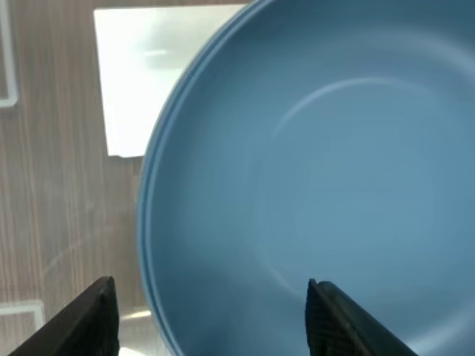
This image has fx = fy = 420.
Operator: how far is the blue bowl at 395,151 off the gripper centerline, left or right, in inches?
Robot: 3 in right
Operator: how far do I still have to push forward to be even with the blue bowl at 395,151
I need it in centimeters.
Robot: 12 cm
